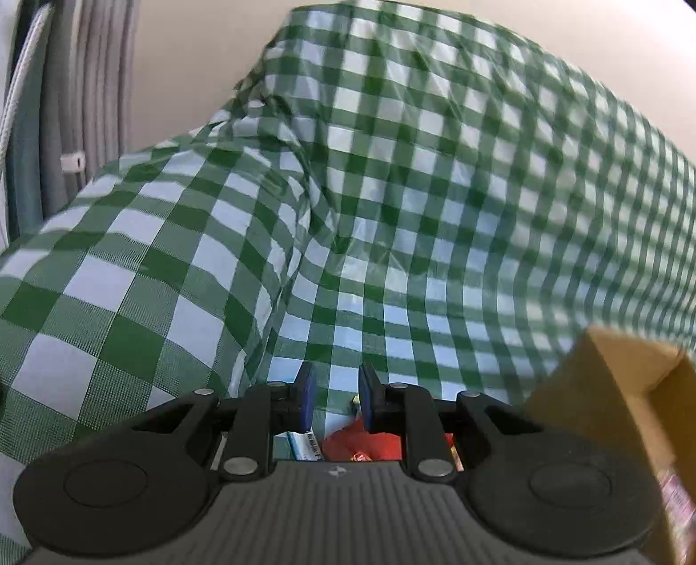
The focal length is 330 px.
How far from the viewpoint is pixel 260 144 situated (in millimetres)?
369

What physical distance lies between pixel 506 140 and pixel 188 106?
1.995 feet

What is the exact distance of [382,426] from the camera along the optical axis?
9.5 cm

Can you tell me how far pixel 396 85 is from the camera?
1.274ft

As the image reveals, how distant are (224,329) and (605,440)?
12.39 inches

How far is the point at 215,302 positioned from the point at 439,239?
13.93 inches

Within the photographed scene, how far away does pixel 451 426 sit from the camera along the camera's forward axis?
0.294 feet

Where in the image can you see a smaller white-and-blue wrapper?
(304, 444)

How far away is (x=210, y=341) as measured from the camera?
0.555 feet

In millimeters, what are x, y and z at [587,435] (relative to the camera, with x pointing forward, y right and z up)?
(218, 220, -138)

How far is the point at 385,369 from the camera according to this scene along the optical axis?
0.341 meters

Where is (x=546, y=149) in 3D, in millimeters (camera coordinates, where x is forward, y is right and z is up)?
(412, 305, 205)

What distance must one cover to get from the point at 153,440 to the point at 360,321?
0.341m

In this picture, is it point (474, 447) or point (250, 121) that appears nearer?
point (474, 447)

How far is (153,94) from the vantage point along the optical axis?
0.544 m

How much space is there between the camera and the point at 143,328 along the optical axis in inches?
5.27

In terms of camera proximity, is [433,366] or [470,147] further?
[470,147]

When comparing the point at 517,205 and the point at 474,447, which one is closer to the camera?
the point at 474,447
